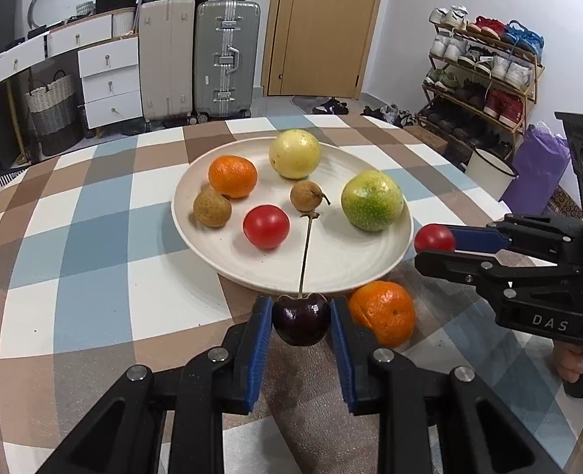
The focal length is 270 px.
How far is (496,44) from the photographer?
0.97 metres

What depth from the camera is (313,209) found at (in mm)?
271

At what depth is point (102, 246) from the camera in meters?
0.21

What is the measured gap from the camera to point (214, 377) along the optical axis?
0.07 meters

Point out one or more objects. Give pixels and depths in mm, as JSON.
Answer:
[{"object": "cherry", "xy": [302, 318], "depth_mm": 116}, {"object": "plate", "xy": [343, 265], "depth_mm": 232}]

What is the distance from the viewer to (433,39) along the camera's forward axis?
61.01 inches

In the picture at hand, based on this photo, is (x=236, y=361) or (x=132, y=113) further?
(x=132, y=113)

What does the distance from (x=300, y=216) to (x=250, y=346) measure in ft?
0.65

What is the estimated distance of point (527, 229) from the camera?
15.5 centimetres

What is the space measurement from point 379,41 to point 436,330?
9.577ft

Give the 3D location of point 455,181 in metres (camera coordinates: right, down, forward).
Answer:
(0.283, -0.095, 0.402)

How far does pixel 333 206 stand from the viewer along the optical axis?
286 mm

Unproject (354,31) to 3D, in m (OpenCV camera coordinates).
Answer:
(0.582, -1.952, 1.971)

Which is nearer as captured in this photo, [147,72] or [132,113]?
[147,72]

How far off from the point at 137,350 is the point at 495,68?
1.89 meters

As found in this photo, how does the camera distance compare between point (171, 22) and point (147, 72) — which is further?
point (147, 72)

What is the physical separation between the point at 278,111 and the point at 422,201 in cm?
183.0

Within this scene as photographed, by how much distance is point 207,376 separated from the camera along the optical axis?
6.7 cm
